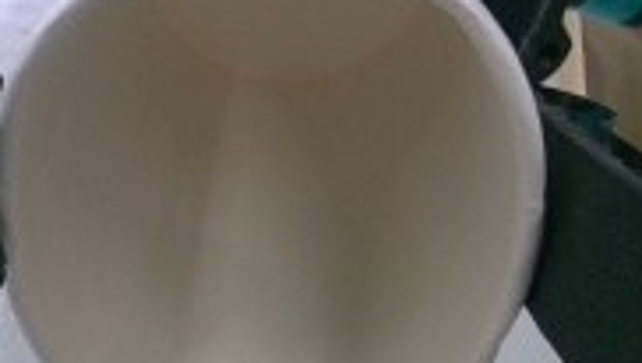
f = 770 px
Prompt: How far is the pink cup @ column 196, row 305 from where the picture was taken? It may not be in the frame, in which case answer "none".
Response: none

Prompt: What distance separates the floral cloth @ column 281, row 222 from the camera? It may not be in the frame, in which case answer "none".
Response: none

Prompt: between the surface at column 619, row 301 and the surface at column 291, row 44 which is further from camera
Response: The surface at column 291, row 44.

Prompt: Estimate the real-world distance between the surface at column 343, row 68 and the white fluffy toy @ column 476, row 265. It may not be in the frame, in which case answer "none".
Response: none

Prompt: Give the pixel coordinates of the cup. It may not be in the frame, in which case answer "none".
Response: column 269, row 213

